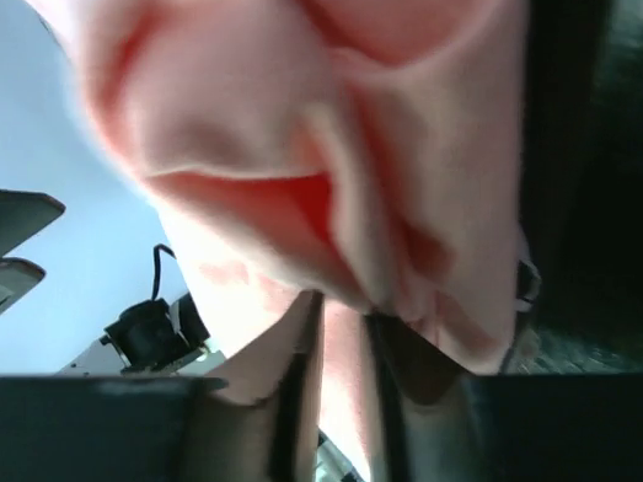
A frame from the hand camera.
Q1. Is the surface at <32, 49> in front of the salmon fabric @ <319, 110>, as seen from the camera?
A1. No.

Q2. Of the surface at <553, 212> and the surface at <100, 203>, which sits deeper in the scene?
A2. The surface at <100, 203>.

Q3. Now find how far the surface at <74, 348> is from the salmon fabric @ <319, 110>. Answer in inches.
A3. 37.8 in.

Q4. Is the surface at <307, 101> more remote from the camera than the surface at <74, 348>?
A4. No.

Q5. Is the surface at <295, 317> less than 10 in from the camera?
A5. Yes.

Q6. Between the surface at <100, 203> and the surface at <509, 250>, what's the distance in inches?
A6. 32.0 in.

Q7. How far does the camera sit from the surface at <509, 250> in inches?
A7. 3.8 in.

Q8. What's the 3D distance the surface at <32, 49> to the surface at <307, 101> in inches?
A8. 27.4 in.

